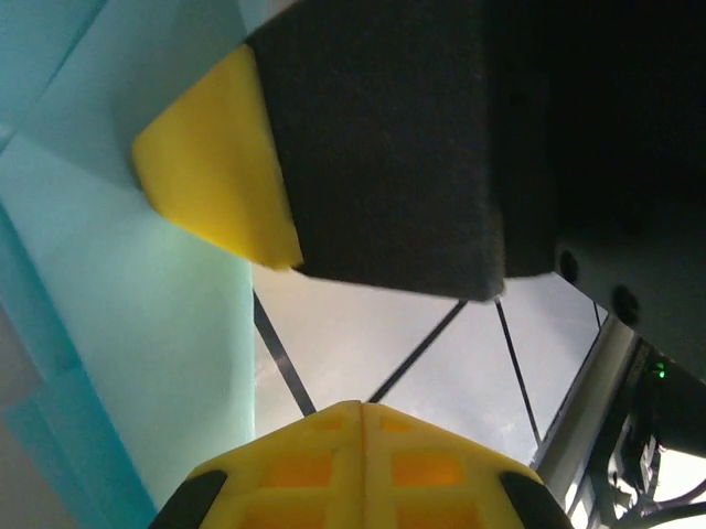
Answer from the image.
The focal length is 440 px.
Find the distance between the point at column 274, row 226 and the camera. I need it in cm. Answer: about 6.8 cm
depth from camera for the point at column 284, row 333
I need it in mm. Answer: about 114 mm
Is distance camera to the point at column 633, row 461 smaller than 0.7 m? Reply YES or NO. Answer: YES
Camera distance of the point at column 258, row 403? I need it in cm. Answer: about 10.9 cm
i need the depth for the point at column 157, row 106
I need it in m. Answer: about 0.092 m
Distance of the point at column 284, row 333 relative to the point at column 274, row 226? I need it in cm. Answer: about 5.2 cm
